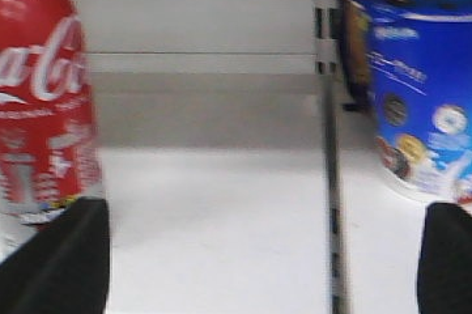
Prompt: How far are you from the blue snack cup? Measure from the fingertips.
a) 22.7 centimeters b) 36.5 centimeters
Response: a)

Prompt: What's the distance between the gripper's fingertips and the coke?
a) 8.5 centimeters b) 18.6 centimeters c) 3.9 centimeters
Response: b)

